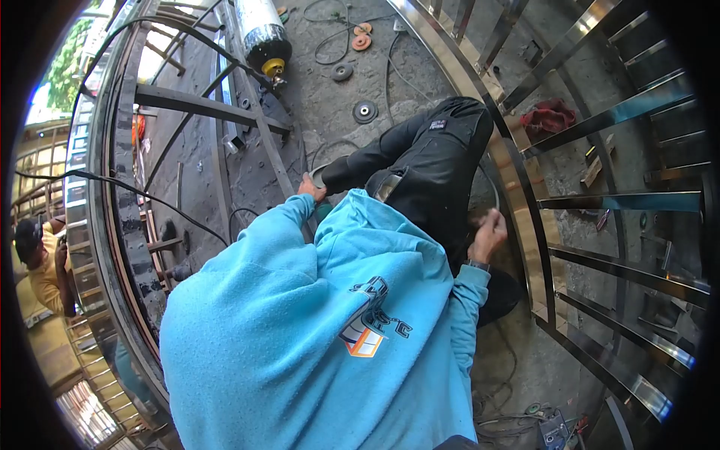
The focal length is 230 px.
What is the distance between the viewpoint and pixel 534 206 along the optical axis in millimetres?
456

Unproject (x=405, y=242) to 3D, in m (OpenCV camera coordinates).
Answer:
(0.066, 0.026, 0.368)

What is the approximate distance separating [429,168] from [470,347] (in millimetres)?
367

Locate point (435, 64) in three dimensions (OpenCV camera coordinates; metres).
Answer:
(0.259, -0.588, 0.659)

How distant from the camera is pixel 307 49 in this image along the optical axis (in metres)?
0.819

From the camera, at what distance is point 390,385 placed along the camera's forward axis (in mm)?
138

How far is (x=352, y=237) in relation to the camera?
13.98 inches

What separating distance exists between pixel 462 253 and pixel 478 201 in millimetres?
326

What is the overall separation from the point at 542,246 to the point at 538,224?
2.50 inches

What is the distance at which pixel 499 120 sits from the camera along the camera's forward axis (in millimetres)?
467

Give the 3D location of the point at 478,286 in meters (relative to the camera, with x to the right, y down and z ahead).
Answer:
(0.233, 0.122, 0.421)

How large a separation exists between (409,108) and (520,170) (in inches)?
18.25

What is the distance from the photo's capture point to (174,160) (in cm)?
120.5

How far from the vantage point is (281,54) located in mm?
742

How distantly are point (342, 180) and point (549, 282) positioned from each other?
646 mm

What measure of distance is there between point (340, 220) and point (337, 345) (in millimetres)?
287

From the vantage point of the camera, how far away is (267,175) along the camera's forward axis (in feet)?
3.121

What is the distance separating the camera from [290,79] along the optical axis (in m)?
0.879
